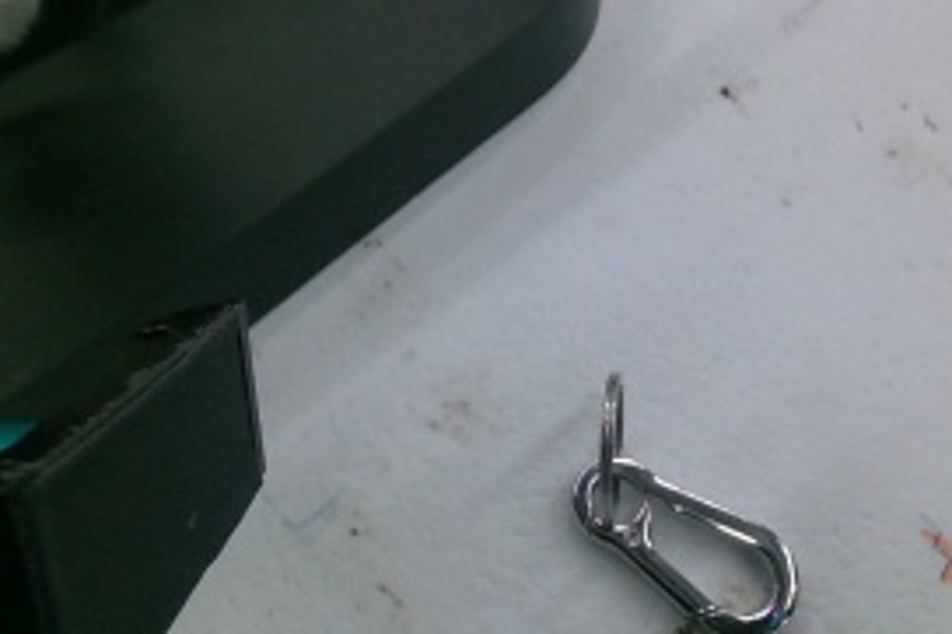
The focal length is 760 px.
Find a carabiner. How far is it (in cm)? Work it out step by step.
Location: (628, 537)
Endpoints: (603, 453), (779, 629)
Span in the image = √((779 - 603)² + (629 - 453)²) = 249 px
Real span ≈ 4.8 cm
Distance = focal length × real span / span in the image = 760 × 4.8 / 249 = 14.7 cm
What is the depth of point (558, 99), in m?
0.230
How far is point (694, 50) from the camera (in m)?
0.240
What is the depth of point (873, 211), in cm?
20.4
